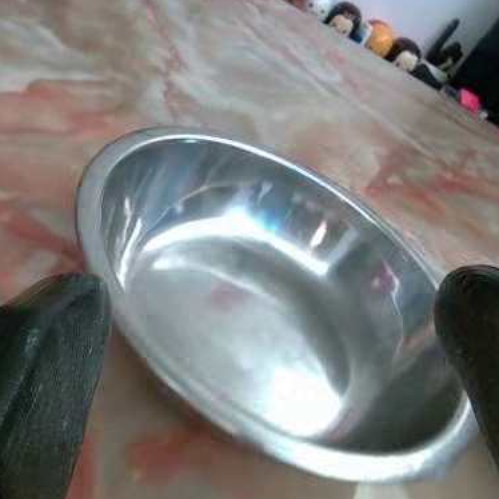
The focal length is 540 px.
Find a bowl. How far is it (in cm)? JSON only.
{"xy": [272, 300], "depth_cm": 25.5}
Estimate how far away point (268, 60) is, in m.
0.56
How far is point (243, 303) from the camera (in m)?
0.24
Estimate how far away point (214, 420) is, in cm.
14.5
